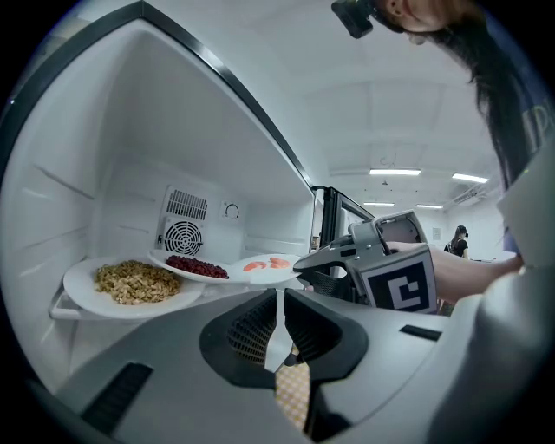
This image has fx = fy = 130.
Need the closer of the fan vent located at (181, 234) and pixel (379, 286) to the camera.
Pixel (379, 286).
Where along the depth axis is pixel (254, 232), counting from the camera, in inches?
Roughly 14.6 inches.
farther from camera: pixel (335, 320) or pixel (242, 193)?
Pixel (242, 193).
